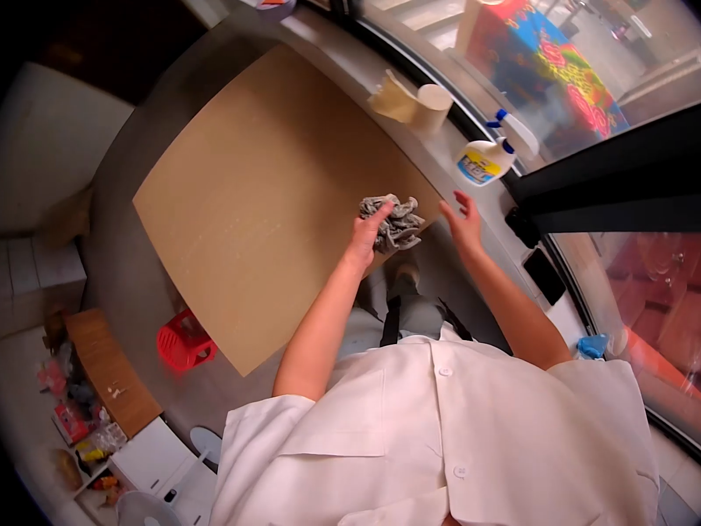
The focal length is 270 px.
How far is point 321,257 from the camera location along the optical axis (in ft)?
2.648

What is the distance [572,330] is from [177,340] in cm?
162.0

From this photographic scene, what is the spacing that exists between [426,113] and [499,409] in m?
0.553

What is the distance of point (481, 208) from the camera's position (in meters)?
0.588

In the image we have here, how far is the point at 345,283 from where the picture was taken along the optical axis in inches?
16.36

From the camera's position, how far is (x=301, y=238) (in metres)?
0.802

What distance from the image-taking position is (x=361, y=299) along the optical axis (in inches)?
50.36

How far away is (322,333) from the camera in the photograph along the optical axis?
36.2 centimetres

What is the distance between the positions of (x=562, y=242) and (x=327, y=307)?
24.53 inches

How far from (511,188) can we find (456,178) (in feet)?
0.479

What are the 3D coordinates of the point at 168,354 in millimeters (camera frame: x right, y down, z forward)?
(-999, 476, 1151)

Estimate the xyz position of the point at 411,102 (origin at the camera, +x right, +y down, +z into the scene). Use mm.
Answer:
(121, -343, 489)

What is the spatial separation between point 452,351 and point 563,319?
0.566 metres

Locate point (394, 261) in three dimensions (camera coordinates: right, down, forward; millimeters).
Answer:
(223, -8, 1347)

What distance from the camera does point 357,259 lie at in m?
0.435

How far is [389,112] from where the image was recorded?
0.547 metres

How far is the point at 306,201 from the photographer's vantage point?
782mm

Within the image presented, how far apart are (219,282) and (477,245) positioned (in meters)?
0.797
